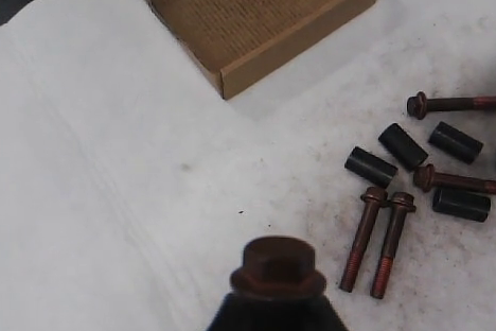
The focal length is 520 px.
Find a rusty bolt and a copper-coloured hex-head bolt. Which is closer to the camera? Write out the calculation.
Rusty bolt: pixel (279, 271), depth ≈ 10.8 cm
Copper-coloured hex-head bolt: pixel (402, 202), depth ≈ 35.5 cm
Depths: 10.8 < 35.5
Closer: rusty bolt
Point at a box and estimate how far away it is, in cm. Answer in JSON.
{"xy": [244, 12], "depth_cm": 42.4}
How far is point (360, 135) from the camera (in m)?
0.39
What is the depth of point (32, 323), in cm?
34.6
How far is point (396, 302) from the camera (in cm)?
34.8
